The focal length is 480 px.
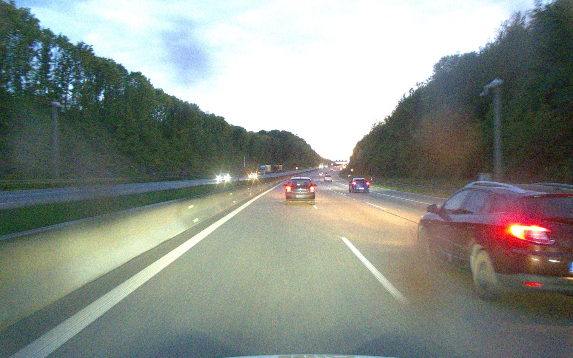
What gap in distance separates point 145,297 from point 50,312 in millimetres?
1096

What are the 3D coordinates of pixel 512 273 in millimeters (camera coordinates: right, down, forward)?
(2577, 1077, 5600)

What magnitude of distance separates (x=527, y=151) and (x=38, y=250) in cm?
4143

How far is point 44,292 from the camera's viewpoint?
5.49 meters

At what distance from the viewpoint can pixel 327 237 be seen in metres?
12.2

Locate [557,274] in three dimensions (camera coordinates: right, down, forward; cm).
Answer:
(251, 89, 453)

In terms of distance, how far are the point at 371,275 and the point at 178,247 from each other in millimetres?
4416

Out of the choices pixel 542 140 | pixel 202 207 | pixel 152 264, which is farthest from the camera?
pixel 542 140

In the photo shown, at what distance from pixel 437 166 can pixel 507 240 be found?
72746mm

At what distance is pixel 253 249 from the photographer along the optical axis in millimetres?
10036

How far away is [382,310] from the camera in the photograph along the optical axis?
18.2 feet

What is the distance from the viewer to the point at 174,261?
27.8 feet

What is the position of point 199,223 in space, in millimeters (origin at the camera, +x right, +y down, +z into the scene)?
(-2811, 1397, 14794)

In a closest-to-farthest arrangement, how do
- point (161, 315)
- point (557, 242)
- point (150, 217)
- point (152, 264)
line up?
1. point (557, 242)
2. point (161, 315)
3. point (152, 264)
4. point (150, 217)

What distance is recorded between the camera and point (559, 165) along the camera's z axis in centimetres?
3802

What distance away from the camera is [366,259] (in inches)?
354

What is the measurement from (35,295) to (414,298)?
4.45 metres

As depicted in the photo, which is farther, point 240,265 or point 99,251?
point 240,265

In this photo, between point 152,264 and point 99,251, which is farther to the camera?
point 152,264

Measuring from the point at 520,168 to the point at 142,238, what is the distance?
47225 millimetres

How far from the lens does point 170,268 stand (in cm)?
781

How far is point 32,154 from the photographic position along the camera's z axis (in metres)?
74.6

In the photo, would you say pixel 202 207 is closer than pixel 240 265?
No
